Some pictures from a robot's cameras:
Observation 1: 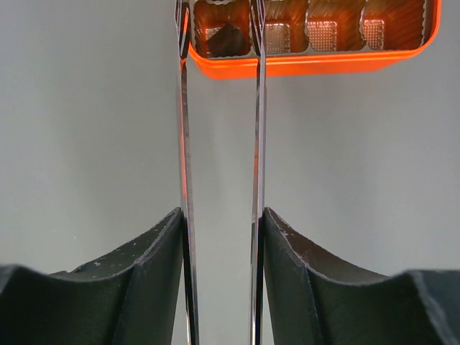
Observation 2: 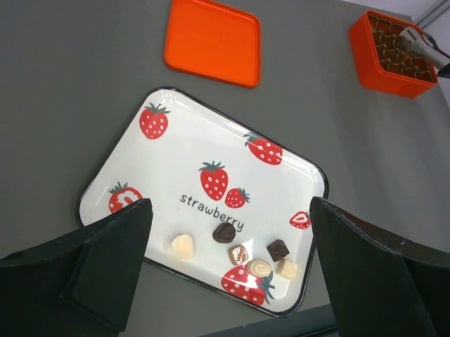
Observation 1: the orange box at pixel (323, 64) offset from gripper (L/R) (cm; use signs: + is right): 7.8
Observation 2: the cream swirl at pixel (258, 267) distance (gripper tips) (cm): 29.0
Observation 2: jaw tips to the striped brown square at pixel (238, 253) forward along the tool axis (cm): 8.5
